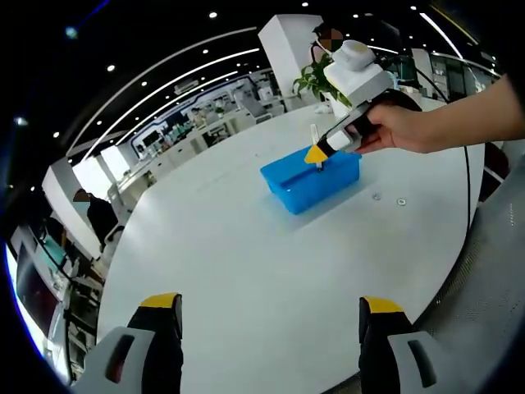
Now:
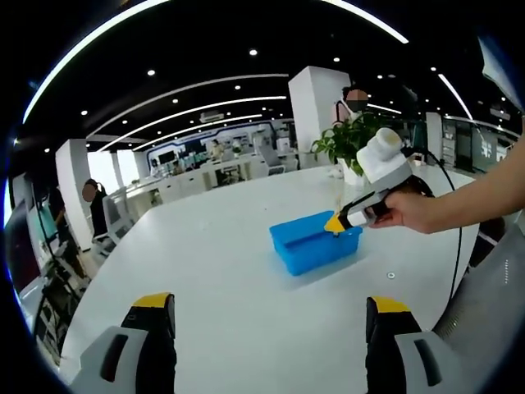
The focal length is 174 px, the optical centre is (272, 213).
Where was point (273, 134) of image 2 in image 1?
[253, 86]
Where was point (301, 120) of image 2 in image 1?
[279, 67]
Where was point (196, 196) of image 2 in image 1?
[187, 162]
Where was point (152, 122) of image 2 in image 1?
[127, 111]
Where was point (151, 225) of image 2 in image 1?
[150, 207]
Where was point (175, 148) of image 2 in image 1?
[157, 128]
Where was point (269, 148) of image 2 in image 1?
[252, 100]
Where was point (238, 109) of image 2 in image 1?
[211, 72]
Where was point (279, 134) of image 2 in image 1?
[259, 85]
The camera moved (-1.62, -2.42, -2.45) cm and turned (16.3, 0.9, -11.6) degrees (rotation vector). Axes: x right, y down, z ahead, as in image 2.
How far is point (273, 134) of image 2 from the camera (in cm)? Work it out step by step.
Match in image 1: (253, 86)
Lens distortion: too large to triangulate
Depth ≈ 498.6 cm
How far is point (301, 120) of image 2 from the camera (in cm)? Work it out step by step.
Match in image 1: (279, 67)
Lens distortion: too large to triangulate
Depth ≈ 311.4 cm
